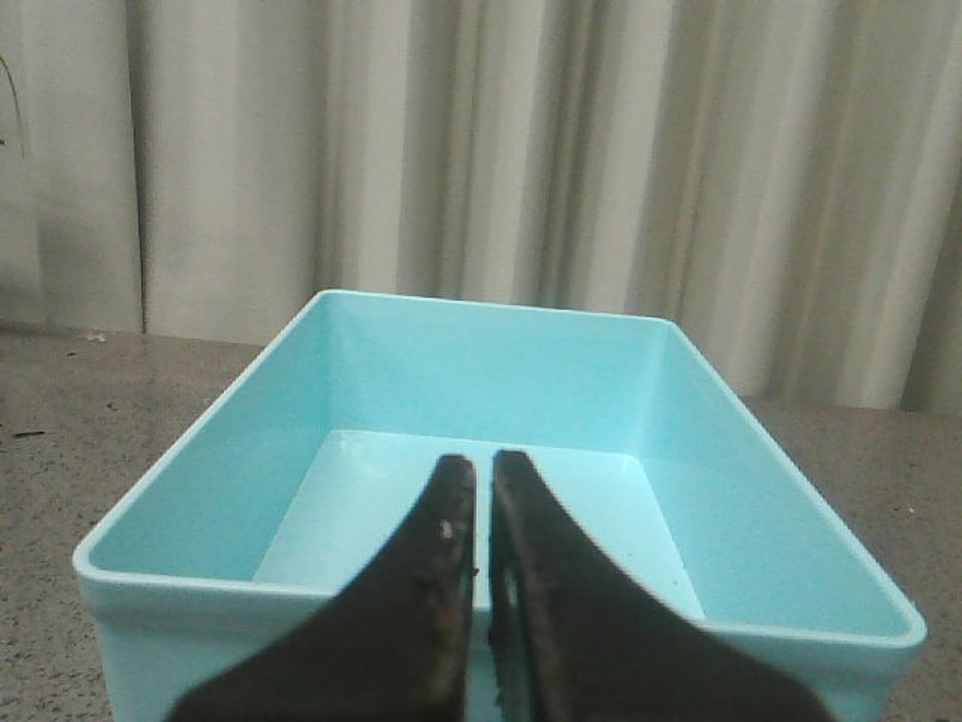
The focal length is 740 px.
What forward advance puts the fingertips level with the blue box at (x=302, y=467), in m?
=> 0.290 m
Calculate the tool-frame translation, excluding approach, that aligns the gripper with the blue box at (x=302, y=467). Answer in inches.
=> 4.0 in left, then 6.3 in down
